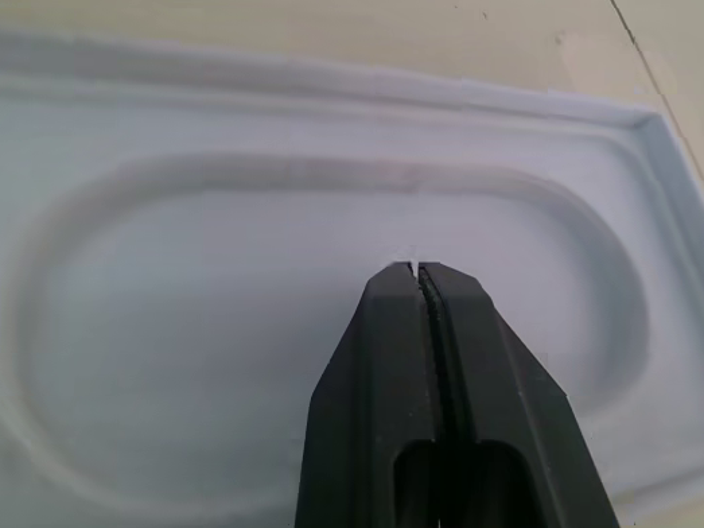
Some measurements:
**Question:** The spot at pixel <680, 357> or the spot at pixel <98, 82>: which one is nearer the camera?
**Answer:** The spot at pixel <98, 82>

**Question:** What is the Euclidean distance between the spot at pixel <681, 173> and the spot at pixel <98, 82>?
**Answer:** 15.1 cm

**Question:** How far back from the lens is the spot at pixel <660, 147>?
**Answer:** 15.1 cm

**Question:** Depth reading at the spot at pixel <681, 173>?
**Answer:** 14.8 cm

